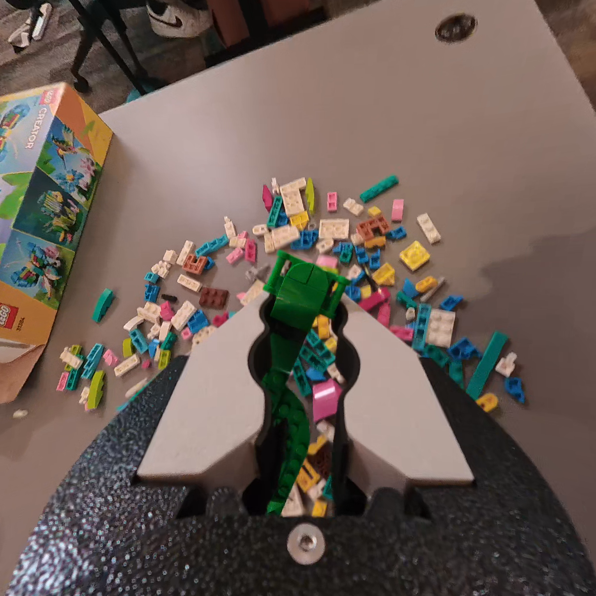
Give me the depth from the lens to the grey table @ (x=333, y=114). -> Approx. 31.3cm.
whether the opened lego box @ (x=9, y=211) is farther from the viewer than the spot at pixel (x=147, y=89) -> Nope.
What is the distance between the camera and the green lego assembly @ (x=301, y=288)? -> Approx. 11.4cm.
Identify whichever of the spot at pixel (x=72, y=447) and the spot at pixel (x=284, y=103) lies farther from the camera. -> The spot at pixel (x=284, y=103).
